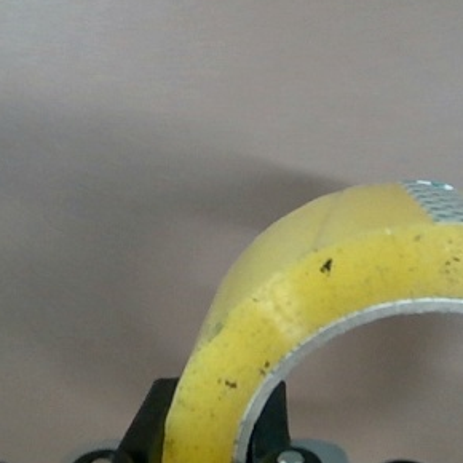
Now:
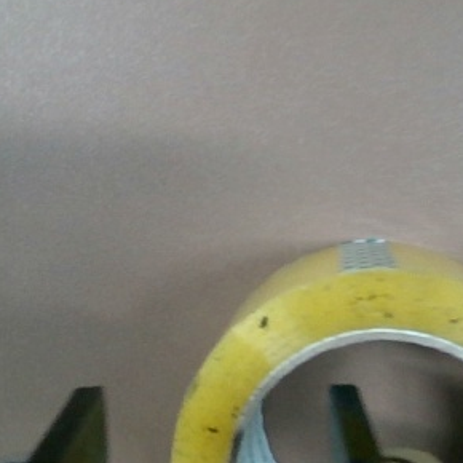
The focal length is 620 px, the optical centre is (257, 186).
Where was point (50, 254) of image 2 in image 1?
[0, 198]
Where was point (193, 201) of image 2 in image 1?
[114, 164]
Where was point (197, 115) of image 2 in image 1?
[120, 96]
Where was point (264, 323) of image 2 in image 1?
moved
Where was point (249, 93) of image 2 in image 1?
[162, 82]
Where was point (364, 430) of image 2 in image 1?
on the gripper
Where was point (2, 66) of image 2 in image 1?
out of view
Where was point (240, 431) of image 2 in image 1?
moved
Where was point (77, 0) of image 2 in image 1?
out of view
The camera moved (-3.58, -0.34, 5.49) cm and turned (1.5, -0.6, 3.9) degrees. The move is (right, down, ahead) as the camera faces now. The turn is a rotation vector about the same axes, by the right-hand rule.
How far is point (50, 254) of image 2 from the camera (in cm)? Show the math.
Same point in image 1: (0, 198)
Lens distortion: small
Corrected for the turn = (0, 198) rotated by (-1.5, 0.6, -3.9) degrees = (9, 231)
Parallax in x = 9 - 50 = -41 px
Pixels from centre = 9 - 257 = -248 px
Depth = (focal length · move right - pixels from centre · move ahead) / parallax = (620 · (-3.58) - (-248) · 5.49) / (-41) = (-2219.6 - (-1361.52)) / (-41) = -858.08 / (-41) = 20.9 cm
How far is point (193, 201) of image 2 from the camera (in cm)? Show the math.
Same point in image 1: (114, 164)
Lens distortion: small
Corrected for the turn = (114, 164) rotated by (-1.5, 0.6, -3.9) degrees = (120, 190)
Parallax in x = 120 - 193 = -73 px
Pixels from centre = 120 - 257 = -137 px
Depth = (focal length · move right - pixels from centre · move ahead) / parallax = (620 · (-3.58) - (-137) · 5.49) / (-73) = (-2219.6 - (-752.13)) / (-73) = -1467.47 / (-73) = 20.1 cm
